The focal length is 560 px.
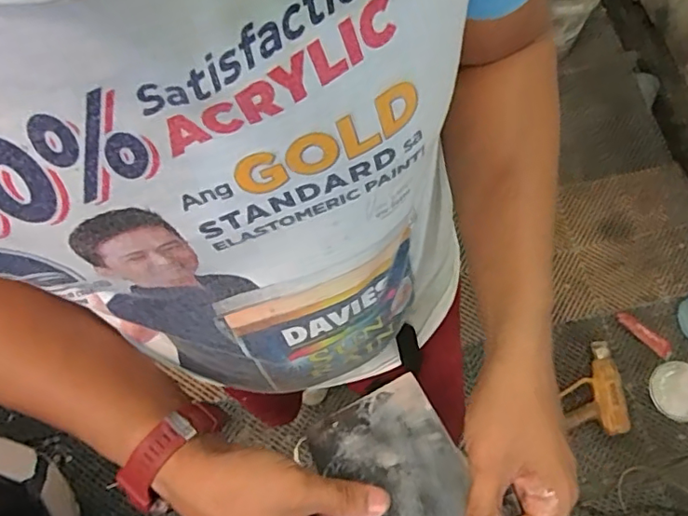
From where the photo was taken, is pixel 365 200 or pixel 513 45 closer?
pixel 365 200

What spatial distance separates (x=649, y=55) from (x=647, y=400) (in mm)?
1260

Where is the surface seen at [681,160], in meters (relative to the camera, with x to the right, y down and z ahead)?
(1.190, -0.342, 1.891)

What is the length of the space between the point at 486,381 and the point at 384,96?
20.1cm

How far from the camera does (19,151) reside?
0.234 metres

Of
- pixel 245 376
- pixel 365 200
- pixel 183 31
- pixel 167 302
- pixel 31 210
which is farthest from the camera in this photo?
pixel 245 376

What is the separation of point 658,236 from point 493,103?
1412 millimetres

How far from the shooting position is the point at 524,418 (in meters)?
0.346

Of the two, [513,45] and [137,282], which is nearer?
[137,282]

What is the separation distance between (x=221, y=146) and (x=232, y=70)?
40mm

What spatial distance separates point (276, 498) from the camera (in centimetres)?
35.1

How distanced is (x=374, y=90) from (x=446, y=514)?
0.279 m

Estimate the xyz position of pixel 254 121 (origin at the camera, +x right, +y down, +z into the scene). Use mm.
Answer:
(-38, -59, 247)

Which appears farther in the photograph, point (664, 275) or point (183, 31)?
point (664, 275)

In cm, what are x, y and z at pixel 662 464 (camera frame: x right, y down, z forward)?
(79.8, 51.7, 132.3)

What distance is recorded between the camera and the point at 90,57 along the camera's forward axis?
8.27 inches

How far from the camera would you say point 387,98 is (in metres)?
0.262

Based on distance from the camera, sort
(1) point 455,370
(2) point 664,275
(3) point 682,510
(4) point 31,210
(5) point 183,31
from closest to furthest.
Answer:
(5) point 183,31, (4) point 31,210, (1) point 455,370, (3) point 682,510, (2) point 664,275

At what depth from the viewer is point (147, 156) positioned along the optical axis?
0.251 m

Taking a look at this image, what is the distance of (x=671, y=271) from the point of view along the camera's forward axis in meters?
1.518

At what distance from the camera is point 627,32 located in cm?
201.3

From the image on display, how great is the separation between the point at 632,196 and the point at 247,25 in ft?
5.346

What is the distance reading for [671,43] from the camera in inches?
71.76
